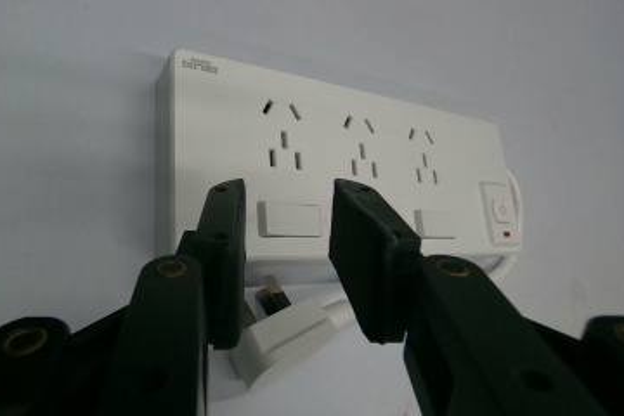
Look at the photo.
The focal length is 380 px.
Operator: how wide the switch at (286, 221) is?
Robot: 1.4 centimetres
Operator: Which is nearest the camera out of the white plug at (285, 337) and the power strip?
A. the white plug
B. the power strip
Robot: A. the white plug
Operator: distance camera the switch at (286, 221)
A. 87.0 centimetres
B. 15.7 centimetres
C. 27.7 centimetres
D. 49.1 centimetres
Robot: B. 15.7 centimetres
